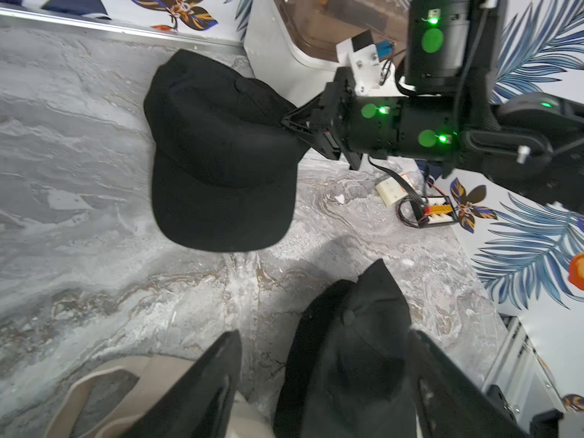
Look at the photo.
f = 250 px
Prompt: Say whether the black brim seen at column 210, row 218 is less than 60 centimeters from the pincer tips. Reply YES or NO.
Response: YES

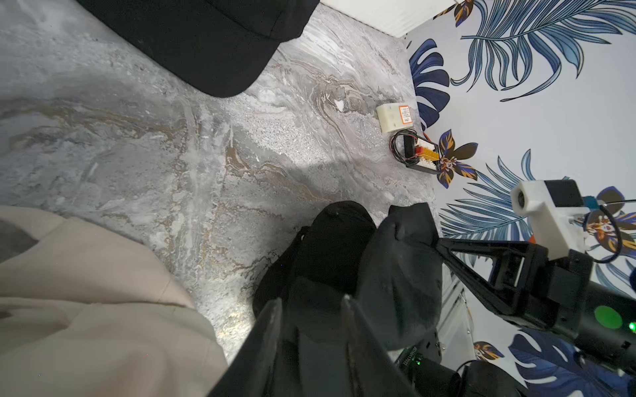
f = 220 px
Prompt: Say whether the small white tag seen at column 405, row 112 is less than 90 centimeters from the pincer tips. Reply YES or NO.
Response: YES

